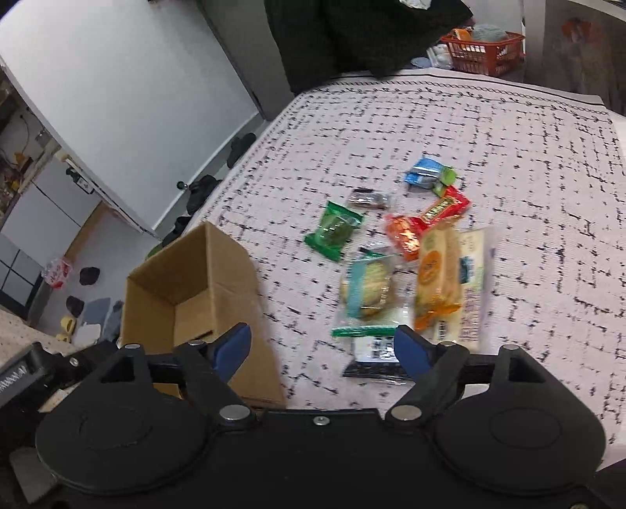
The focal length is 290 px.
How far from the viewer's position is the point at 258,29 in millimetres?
1020

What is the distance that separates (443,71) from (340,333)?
51.7 cm

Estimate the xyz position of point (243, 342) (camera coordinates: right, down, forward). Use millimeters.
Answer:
(-34, 36, 119)

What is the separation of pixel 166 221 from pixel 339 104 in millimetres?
1141

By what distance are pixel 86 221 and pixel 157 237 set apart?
48.95 inches

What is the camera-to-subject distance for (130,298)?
1.039 ft

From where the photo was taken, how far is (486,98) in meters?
0.376

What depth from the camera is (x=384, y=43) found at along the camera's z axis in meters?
0.466

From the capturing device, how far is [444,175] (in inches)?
12.46

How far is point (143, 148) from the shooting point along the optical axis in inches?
43.04

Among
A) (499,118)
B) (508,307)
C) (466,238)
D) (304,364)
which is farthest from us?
(499,118)

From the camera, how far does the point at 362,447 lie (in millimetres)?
47

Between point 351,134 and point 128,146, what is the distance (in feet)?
3.703

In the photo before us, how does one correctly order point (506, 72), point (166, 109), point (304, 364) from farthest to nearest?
point (166, 109), point (506, 72), point (304, 364)

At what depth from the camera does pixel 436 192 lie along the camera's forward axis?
314 millimetres

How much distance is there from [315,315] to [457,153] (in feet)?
0.910

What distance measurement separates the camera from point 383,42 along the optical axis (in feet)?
1.524

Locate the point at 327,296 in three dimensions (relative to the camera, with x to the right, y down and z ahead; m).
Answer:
(0.006, 0.042, 0.311)

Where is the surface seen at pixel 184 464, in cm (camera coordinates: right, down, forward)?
(-2.4, 3.6, 3.8)

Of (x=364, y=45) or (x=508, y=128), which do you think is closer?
(x=508, y=128)

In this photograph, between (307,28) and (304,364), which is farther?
(307,28)

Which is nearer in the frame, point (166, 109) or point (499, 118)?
point (499, 118)

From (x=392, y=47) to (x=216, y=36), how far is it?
120.7cm
